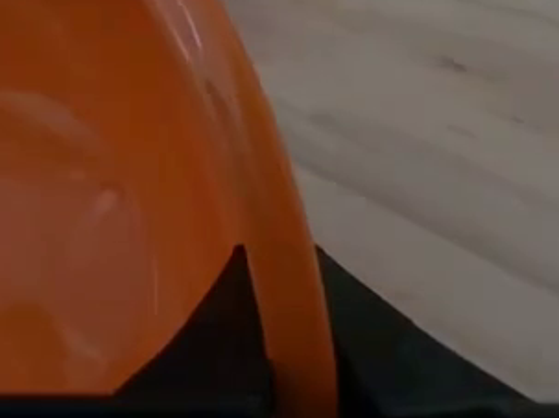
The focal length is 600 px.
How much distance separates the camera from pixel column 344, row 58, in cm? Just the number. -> 27.2
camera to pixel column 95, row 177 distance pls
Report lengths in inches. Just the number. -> 5.0
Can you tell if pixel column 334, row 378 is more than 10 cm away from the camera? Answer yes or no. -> No.
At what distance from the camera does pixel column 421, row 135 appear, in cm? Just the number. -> 25.3
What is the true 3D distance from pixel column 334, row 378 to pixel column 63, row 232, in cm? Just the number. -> 8.1
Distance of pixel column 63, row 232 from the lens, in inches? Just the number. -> 5.1
